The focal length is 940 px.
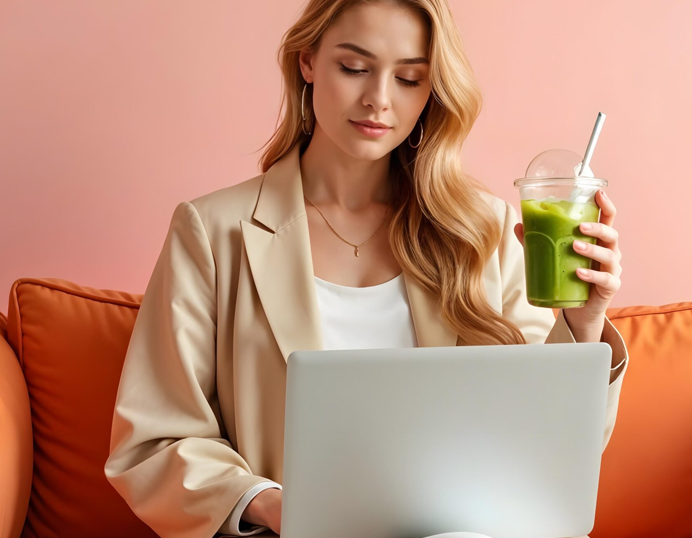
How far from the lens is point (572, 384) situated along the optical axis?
3.63ft

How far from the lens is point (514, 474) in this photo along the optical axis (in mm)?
1151

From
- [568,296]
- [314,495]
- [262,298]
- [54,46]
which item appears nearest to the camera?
[314,495]

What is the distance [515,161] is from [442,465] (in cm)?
120

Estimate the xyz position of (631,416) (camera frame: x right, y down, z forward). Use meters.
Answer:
(0.55, 0.28, 1.78)

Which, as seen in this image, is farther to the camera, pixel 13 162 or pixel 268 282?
pixel 13 162

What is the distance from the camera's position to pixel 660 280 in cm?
220

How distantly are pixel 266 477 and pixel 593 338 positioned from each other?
58 centimetres

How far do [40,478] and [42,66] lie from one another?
2.90 ft

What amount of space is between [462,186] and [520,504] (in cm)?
75

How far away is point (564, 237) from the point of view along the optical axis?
1.29 meters

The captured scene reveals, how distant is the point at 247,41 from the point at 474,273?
2.67ft

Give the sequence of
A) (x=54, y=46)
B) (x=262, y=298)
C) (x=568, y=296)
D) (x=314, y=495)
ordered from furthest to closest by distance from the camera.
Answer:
(x=54, y=46)
(x=262, y=298)
(x=568, y=296)
(x=314, y=495)

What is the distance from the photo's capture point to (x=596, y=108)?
7.13 feet

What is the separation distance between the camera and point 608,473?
69.7 inches

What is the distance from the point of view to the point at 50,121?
2.11 m

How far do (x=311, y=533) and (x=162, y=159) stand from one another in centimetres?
121

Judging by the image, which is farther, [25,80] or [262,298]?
[25,80]

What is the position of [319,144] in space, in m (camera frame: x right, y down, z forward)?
(-0.05, -0.23, 1.76)

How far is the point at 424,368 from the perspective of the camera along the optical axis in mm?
1064

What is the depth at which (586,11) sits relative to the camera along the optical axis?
2.16 m

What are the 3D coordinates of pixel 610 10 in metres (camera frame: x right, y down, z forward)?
(0.60, -0.59, 2.16)

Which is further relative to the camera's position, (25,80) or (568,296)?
(25,80)
